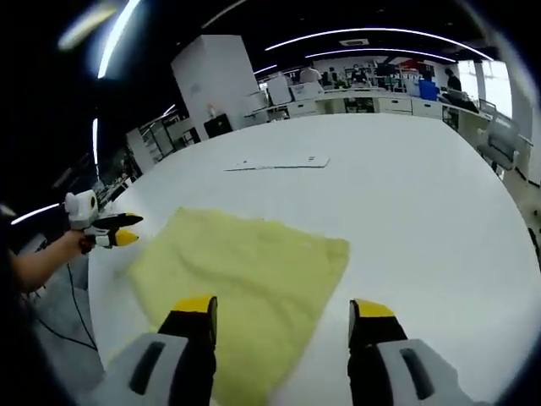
depth of the surface at (157,159)
Use a full sentence. The surface at (157,159) has a depth from the camera of 4.95 m.
The surface at (297,225) or the surface at (199,85): which one is farther away from the camera? Use a full sentence. From the camera's viewpoint, the farther of the surface at (297,225) and the surface at (199,85) is the surface at (199,85).
Say the depth of the surface at (310,248). Use a full sentence. The z-distance from the camera to the surface at (310,248) is 0.20 m.
Please give distance of the surface at (161,135) from the surface at (199,85). Use a full sentence. The estimated distance from the surface at (199,85) to the surface at (161,135) is 4.06 m.
Can you measure the surface at (297,225) to the surface at (221,100)? Use a full sentence. Taking depth into account, the surface at (297,225) and the surface at (221,100) are 2.82 m apart.
distance camera the surface at (161,135)
Use a full sentence. The distance between the camera and the surface at (161,135) comes out to 4.87 m.
The surface at (281,368) vs the surface at (221,100): is the first one nearer the camera? Reply YES or NO. YES
